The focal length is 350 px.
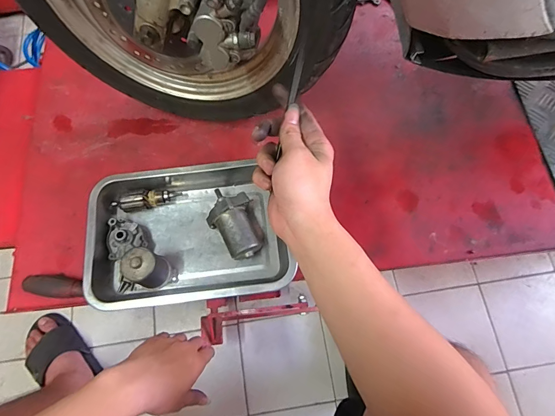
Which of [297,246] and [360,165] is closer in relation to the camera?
[297,246]

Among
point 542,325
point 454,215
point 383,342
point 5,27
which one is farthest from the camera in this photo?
point 5,27

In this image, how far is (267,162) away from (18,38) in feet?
4.118

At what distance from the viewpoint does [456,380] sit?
0.256 metres

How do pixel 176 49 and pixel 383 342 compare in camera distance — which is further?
pixel 176 49

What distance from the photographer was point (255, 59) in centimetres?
51.1

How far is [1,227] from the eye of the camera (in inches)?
22.97

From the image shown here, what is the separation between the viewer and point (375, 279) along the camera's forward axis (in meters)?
0.297

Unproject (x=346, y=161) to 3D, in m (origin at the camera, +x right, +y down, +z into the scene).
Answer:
(0.121, -0.081, 0.604)

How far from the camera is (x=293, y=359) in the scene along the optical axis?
2.605 ft

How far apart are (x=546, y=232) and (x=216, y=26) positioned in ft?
1.864

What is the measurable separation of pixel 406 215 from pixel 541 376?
1.757ft

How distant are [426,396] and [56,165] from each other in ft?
2.154

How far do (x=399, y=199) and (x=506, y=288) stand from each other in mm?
462

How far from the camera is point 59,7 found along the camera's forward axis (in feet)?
1.508

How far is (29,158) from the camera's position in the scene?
621 millimetres

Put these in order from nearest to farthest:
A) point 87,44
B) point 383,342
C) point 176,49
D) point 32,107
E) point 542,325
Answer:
point 383,342 → point 176,49 → point 87,44 → point 32,107 → point 542,325

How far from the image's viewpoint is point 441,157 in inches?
23.66

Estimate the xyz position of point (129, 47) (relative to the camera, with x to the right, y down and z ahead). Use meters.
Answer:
(-0.202, -0.218, 0.469)

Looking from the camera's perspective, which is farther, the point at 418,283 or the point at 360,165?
the point at 418,283

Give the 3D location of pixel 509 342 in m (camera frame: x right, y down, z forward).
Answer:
(0.527, 0.305, 0.784)

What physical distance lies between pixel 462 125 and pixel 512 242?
220mm

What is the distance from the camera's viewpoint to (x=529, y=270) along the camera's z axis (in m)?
0.829
